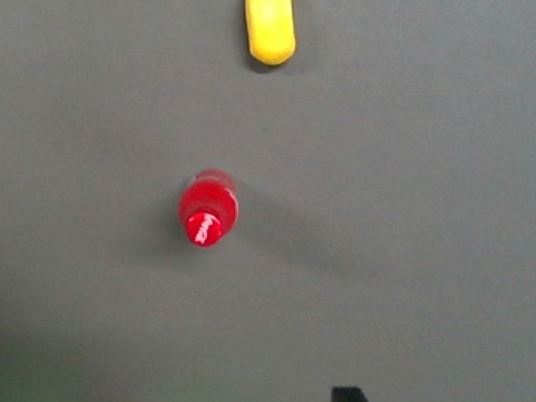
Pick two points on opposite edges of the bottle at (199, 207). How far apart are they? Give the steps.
Real size ≈ 5.1 cm
Edges: (179, 207), (237, 207)
Size in pixels = 237 − 179 = 58 px
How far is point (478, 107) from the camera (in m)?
0.579
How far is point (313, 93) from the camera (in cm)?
58.4
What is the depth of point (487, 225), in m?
0.598
